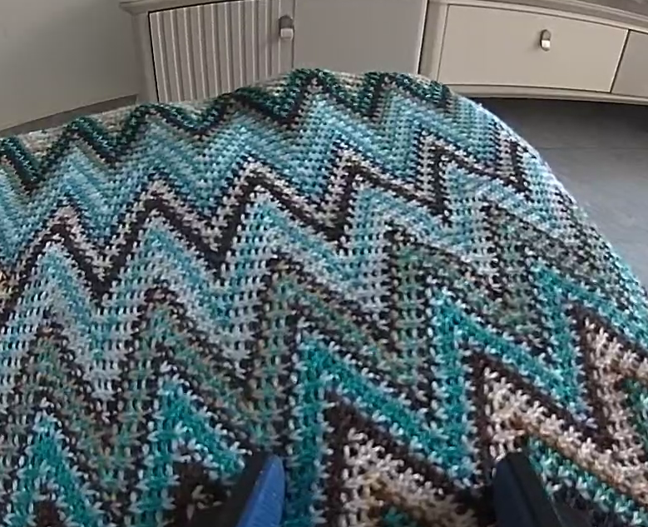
Depth comparison between the white cabinet at (411, 32) and the zigzag-knit blanket at (146, 310): which is farther? Answer: the white cabinet
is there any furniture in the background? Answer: yes, there's some pale furniture against the wall at the back.
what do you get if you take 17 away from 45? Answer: it's 28
The spot at pixel (274, 310) and the spot at pixel (71, 492): which is further from the camera? Answer: the spot at pixel (274, 310)
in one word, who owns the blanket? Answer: unknown
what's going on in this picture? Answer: a knitted-looking cover with teal, brown, white and dark zigzags fills most of the view, with off-white cabinets and a grey floor behind it and two gripper tips at the bottom edge.
how far away is the spot at pixel (420, 196) from the camera in this shot
Measure in m. Answer: approx. 0.204 meters
